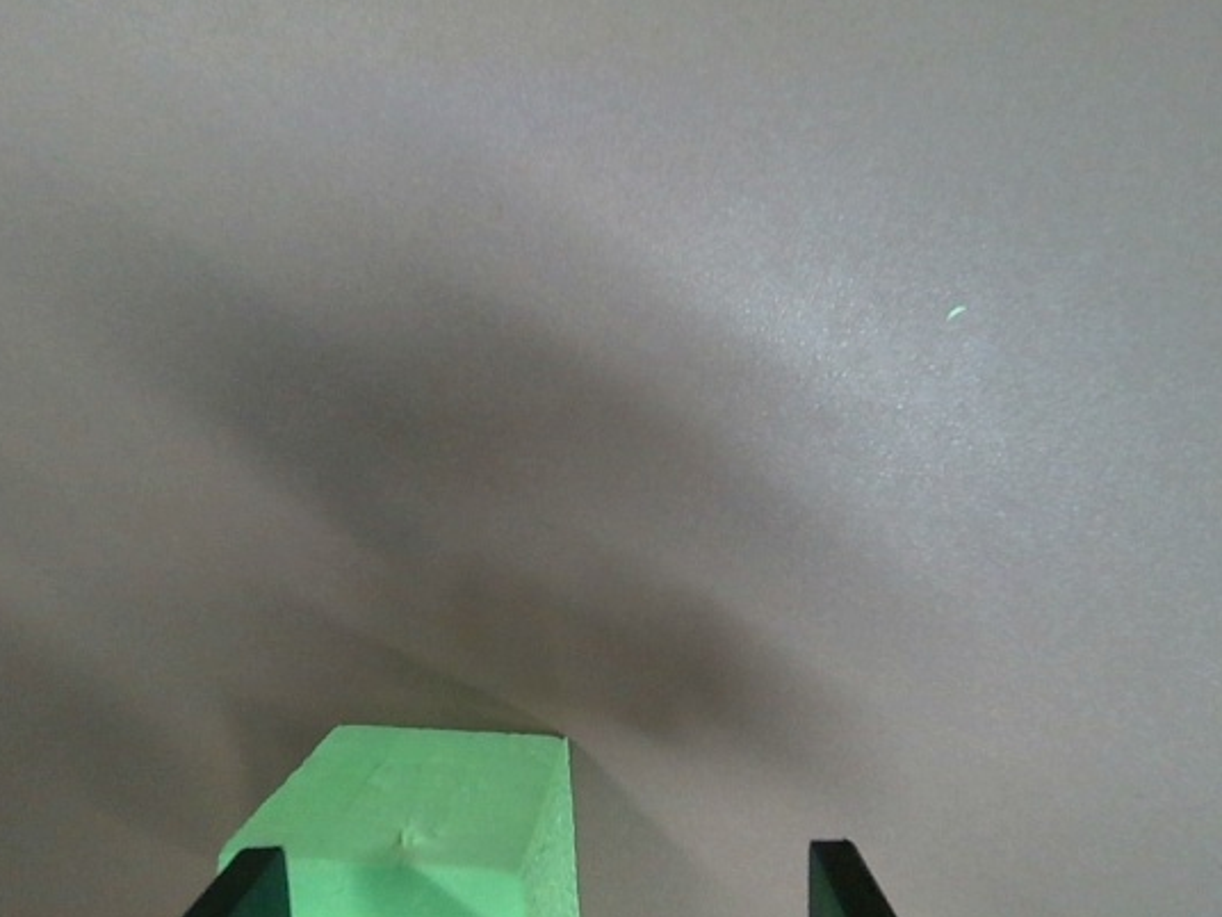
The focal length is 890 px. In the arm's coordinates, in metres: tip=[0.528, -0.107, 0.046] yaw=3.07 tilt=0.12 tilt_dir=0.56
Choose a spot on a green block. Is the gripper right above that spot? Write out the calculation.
Green block: at (425, 838)
Going straight down, the gripper lands at: (560, 820)
Offset right in the picture ≈ -0.024 m
Offset up in the picture ≈ 0.001 m
Picture right, in the arm's axes = (cos(yaw), sin(yaw)) = (cos(3.07), sin(3.07)) = (-0.997, 0.072)
Picture up, in the arm's axes = (-sin(yaw), cos(yaw)) = (-0.072, -0.997)
Move = offset right × picture right + offset up × picture up = -0.024 × (-0.997, 0.072) + 0.001 × (-0.072, -0.997) = (0.024, -0.003) m
New position = tip + move = (0.528, -0.107) + (0.024, -0.003) = (0.552, -0.110) m
Length of the move = √(0.024² + (-0.003)²) = 0.024 m
Lined up (within 0.02 m)? 0.024 ≥ 0.02, so no
